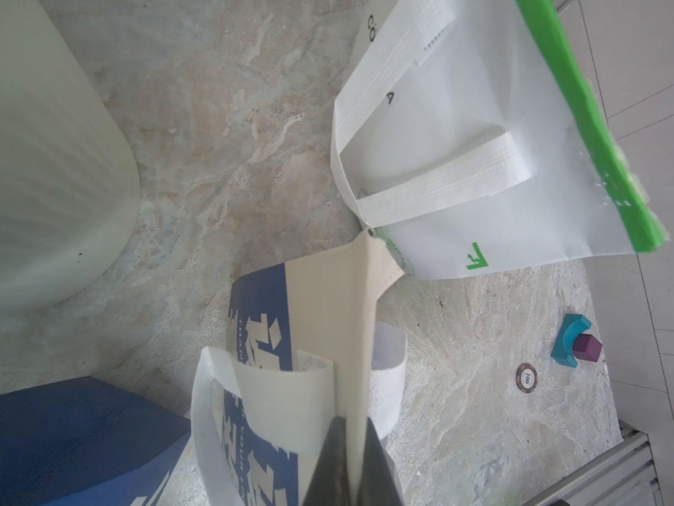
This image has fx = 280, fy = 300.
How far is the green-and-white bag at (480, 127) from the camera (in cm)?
16.7
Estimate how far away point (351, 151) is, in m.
0.231
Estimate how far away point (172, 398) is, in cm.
28.2
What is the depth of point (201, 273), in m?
0.301
